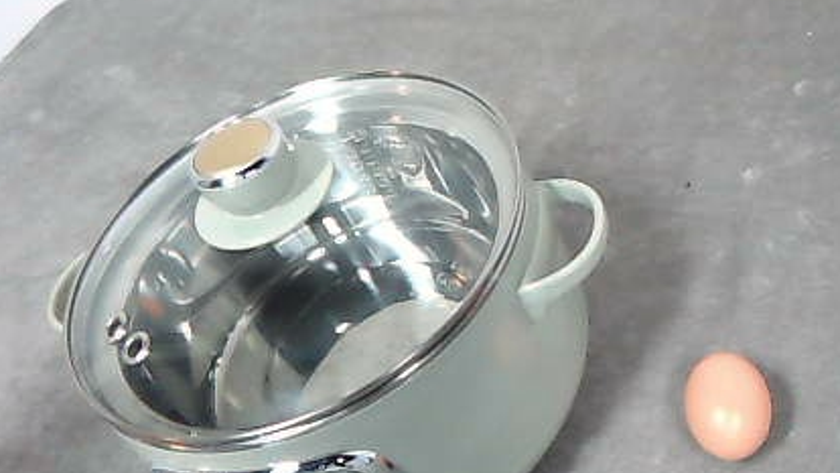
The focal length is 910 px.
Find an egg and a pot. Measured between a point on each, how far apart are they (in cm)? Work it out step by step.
Egg: pixel (731, 402), depth ≈ 44.3 cm
Pot: pixel (492, 386), depth ≈ 41.5 cm
Difference in the image plane ≈ 11.5 cm
Depth difference = 44.3 − 41.5 = 2.8 cm
Distance = √(difference in the image plane² + depth difference²) = √(11.5² + 2.8²) = 11.8 cm
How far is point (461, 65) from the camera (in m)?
0.730
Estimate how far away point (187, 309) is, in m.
0.503
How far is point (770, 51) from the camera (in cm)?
63.7
